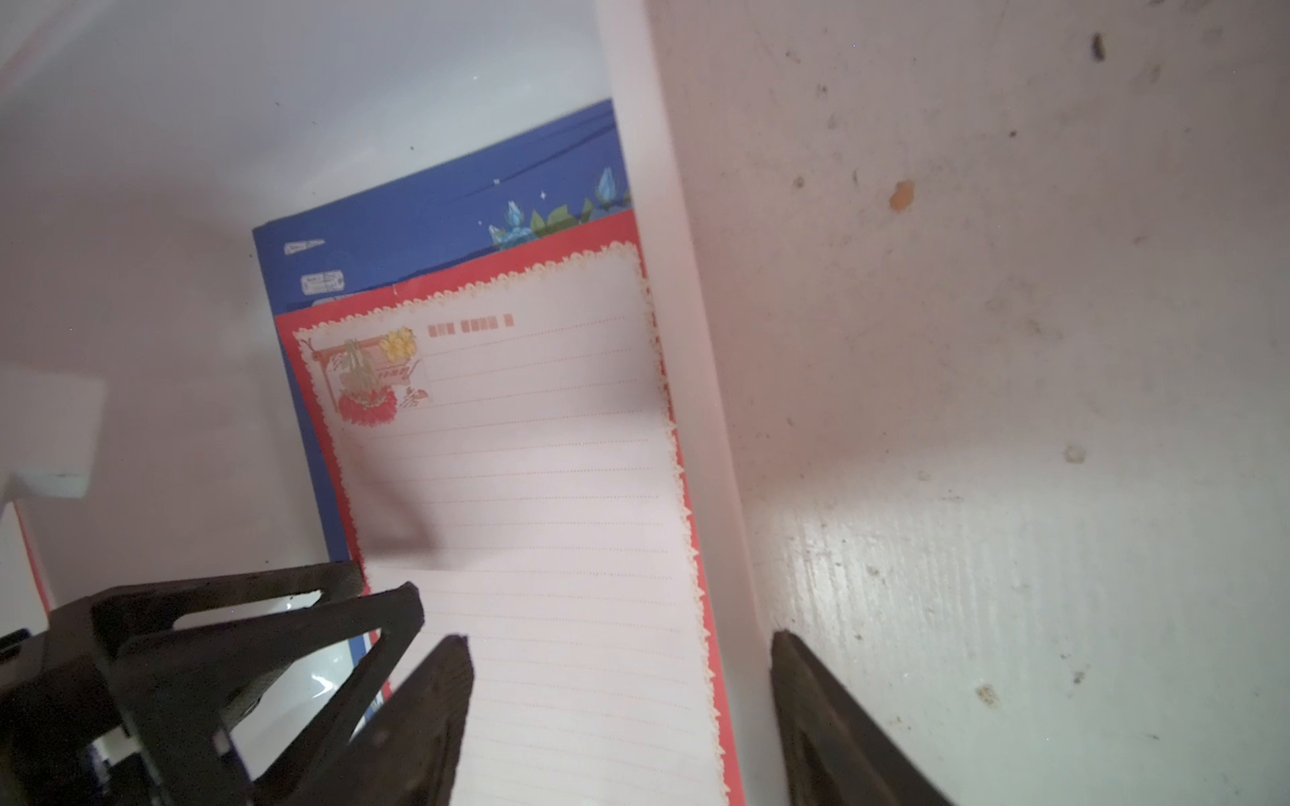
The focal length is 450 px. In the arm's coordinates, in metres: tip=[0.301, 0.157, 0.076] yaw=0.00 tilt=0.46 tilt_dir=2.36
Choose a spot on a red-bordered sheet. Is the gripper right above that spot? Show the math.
Red-bordered sheet: at (481, 379)
Where the gripper would land: (688, 533)
Offset right in the image ≈ -0.080 m
Offset up in the image ≈ 0.047 m
Image right, in the arm's axes = (cos(yaw), sin(yaw)) = (cos(0.00), sin(0.00)) = (1.000, 0.000)
Image up, in the arm's axes = (-sin(yaw), cos(yaw)) = (0.000, 1.000)
Move = offset right × image right + offset up × image up = -0.080 × (1.000, 0.000) + 0.047 × (0.000, 1.000) = (-0.080, 0.047) m
Target = tip + move = (0.301, 0.157) + (-0.080, 0.047) = (0.221, 0.204) m
Distance to move = √((-0.080)² + 0.047²) = 0.093 m
Lined up (within 0.02 m)? 0.093 ≥ 0.02, so no
